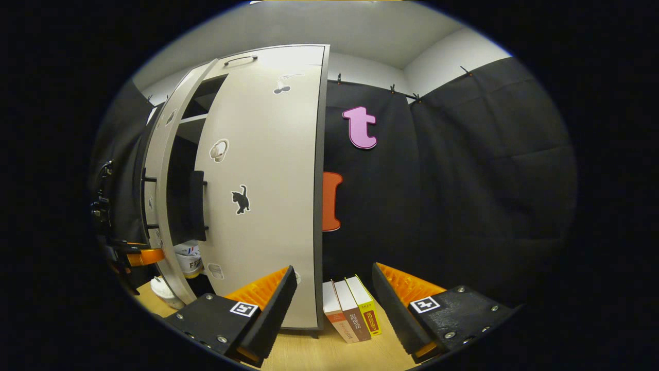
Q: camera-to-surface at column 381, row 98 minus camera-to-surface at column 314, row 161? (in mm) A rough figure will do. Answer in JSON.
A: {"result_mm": 539}
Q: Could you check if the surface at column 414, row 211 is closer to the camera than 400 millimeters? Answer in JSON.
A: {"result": false}
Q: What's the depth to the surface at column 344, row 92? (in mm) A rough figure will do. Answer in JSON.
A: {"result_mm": 781}
